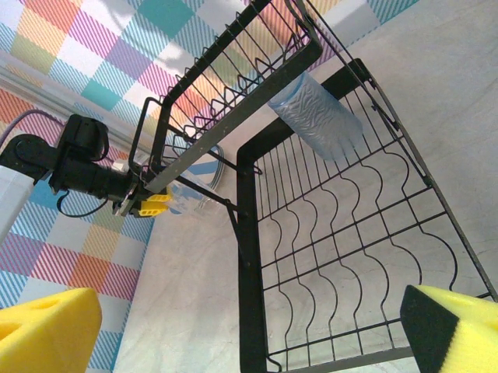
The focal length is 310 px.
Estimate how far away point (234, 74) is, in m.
0.742
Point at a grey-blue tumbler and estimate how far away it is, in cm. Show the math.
Pixel: (310, 110)
Edges: (301, 137), (337, 100)
Size in pixels = √((337 − 301)² + (137 − 100)²) = 52 px
Actual size ≈ 7.2 cm
Depth = focal length × actual size / size in pixels = 310 × 7.2 / 52 = 42.9 cm
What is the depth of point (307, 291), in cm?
43.9
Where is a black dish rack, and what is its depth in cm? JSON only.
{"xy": [336, 236], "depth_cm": 43.9}
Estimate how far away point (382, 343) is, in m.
0.341
